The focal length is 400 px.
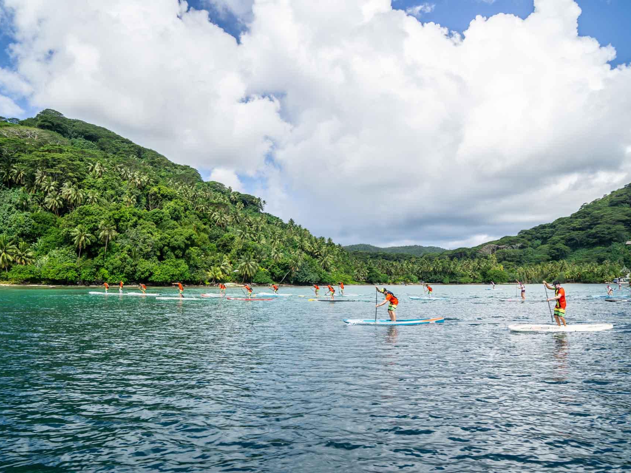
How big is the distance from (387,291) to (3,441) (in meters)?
26.1

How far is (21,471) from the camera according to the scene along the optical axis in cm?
787

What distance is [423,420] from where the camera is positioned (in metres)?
11.2

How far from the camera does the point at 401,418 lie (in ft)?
36.9

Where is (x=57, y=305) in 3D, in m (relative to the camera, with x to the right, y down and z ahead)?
(-30.52, 8.24, 46.47)

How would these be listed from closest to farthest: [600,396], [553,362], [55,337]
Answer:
[600,396], [553,362], [55,337]

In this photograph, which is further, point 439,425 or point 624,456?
point 439,425

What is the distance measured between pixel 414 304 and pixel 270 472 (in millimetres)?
55496

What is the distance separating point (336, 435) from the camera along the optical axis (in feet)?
32.9

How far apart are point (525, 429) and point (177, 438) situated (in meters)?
8.85

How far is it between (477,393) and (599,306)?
54.4 metres

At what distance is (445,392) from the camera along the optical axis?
1389 centimetres

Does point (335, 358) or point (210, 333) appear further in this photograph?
point (210, 333)

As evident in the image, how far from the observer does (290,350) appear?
842 inches

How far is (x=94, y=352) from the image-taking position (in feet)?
66.3

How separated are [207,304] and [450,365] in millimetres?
43916

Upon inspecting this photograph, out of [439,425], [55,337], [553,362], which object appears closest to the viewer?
[439,425]

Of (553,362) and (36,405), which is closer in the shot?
(36,405)

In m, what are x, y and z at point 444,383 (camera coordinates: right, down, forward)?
(4.77, 5.48, 15.04)

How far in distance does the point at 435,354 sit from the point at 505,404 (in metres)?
8.14

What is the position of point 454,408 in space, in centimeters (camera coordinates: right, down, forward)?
(420, 521, 1225)

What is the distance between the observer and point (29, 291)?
245 ft

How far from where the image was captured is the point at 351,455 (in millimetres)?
8872
